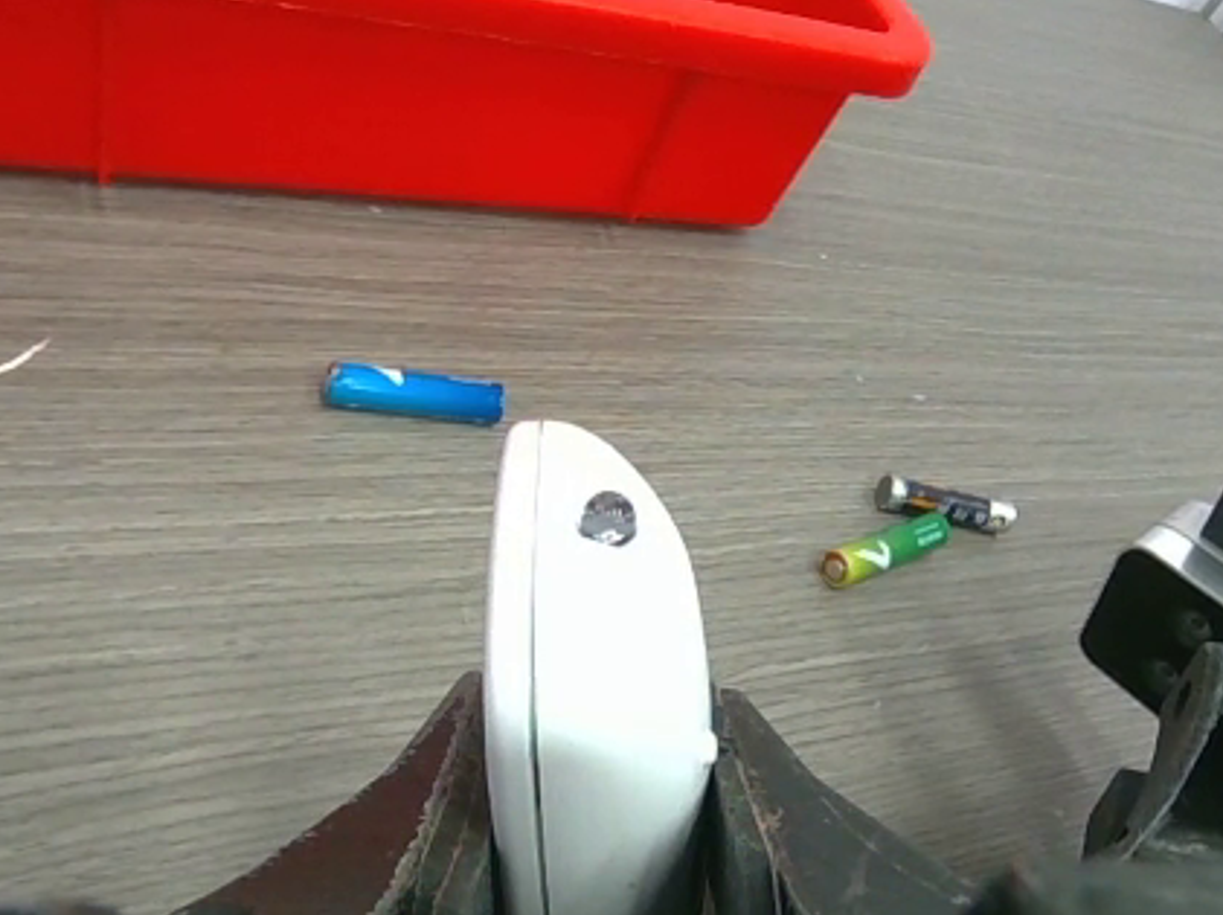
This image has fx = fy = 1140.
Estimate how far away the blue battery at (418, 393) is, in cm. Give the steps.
Physical span ≈ 4.2 cm
Endpoints: (327, 383), (503, 403)
Span in pixels = √((503 − 327)² + (403 − 383)²) = 177 px
Distance from the camera = focal length × physical span / span in pixels = 1140 × 4.2 / 177 = 27.1 cm
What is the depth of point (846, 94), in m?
0.325
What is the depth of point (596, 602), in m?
0.099
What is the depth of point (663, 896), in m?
0.105
